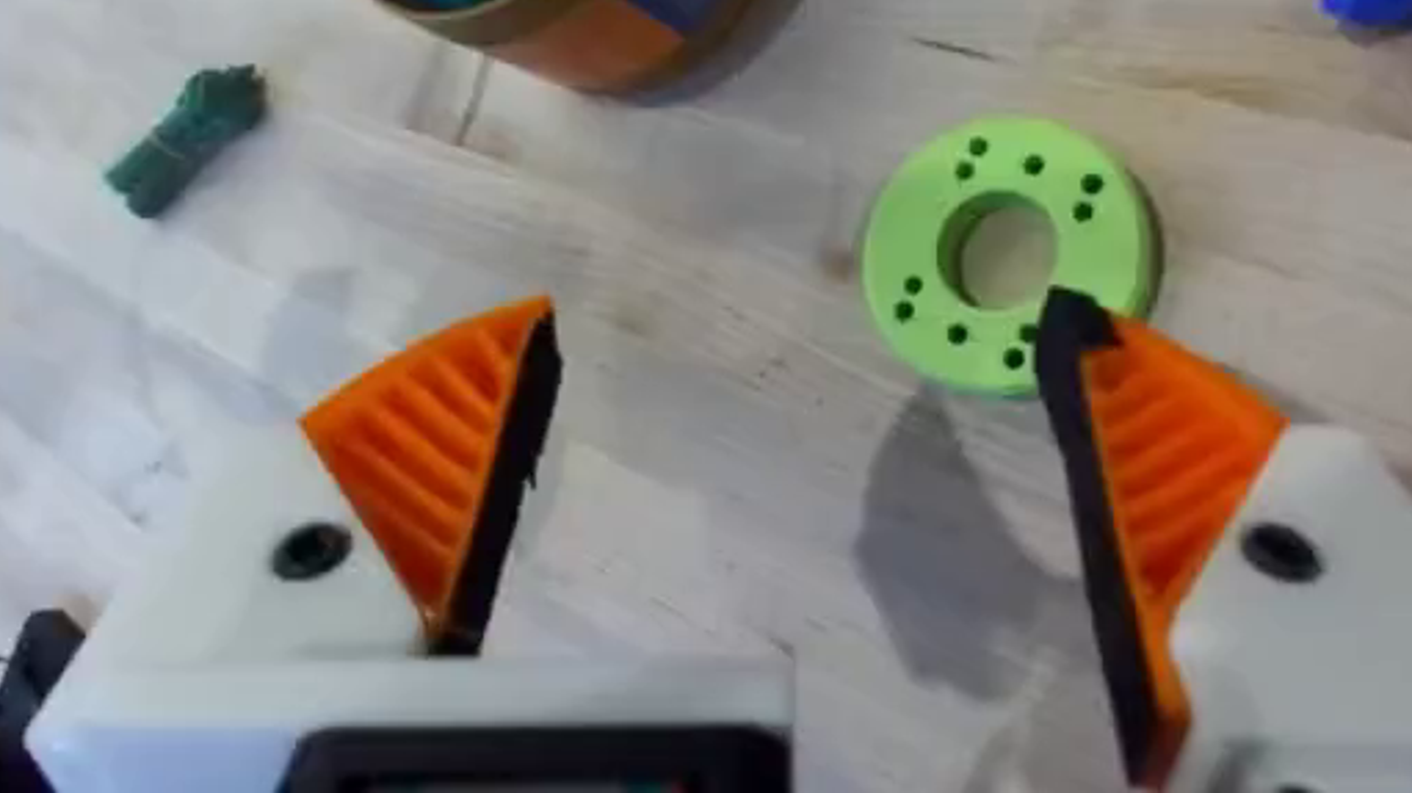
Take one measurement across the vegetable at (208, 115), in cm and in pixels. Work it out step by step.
Actual span ≈ 9.8 cm
Endpoints: (126, 198), (255, 69)
Span in pixels = √((255 - 126)² + (198 - 69)²) = 182 px
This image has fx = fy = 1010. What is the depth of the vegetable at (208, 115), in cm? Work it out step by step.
Distance from the camera = focal length · actual span / span in pixels = 1010 · 9.8 / 182 = 54.4 cm
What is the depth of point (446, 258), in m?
0.441
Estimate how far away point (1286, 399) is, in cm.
28.4
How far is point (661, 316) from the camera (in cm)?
38.4
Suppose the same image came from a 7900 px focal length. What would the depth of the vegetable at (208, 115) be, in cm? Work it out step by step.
Distance from the camera = focal length · actual span / span in pixels = 7900 · 9.8 / 182 = 425.4 cm
